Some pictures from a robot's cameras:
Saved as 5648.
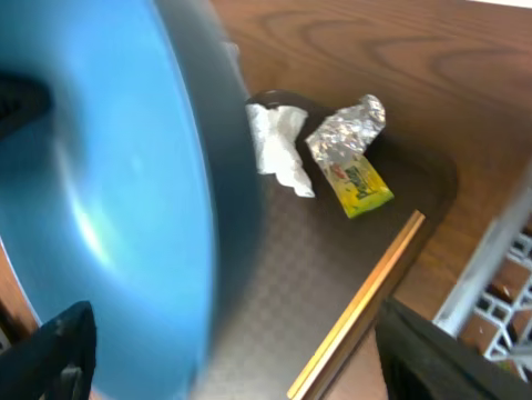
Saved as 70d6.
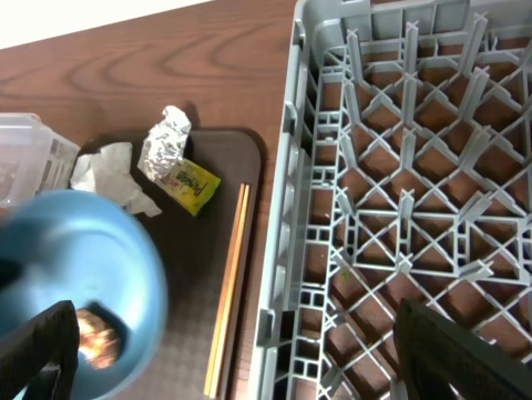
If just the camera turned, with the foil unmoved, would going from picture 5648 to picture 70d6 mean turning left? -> No.
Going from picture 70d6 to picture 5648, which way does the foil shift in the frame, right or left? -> Right.
